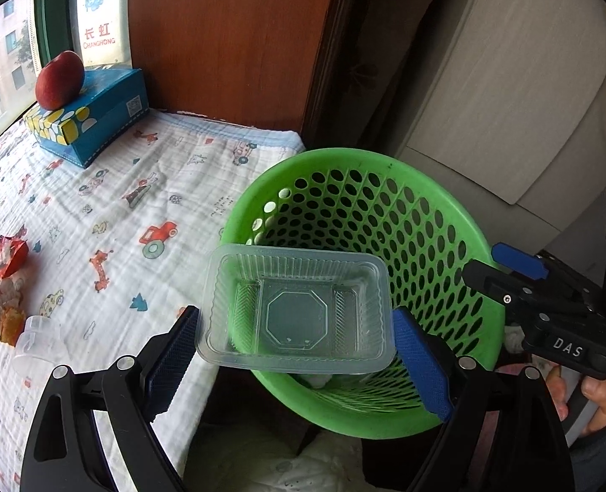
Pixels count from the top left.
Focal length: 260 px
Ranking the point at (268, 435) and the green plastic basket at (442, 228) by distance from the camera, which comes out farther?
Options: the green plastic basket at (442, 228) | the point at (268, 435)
the point at (268, 435)
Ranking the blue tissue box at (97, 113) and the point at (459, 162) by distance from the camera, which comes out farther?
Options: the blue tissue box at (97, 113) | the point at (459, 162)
the point at (459, 162)
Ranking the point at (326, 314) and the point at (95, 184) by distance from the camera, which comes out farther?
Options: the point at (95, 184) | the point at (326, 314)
the point at (95, 184)
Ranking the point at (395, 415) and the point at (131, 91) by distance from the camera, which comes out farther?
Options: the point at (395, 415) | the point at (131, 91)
the point at (131, 91)
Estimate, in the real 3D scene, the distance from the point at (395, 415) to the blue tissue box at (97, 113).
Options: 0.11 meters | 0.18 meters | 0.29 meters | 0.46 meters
0.46 meters
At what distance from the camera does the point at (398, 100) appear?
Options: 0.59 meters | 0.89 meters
0.59 meters
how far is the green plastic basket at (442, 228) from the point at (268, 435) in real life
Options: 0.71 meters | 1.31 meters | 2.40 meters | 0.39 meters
0.39 meters
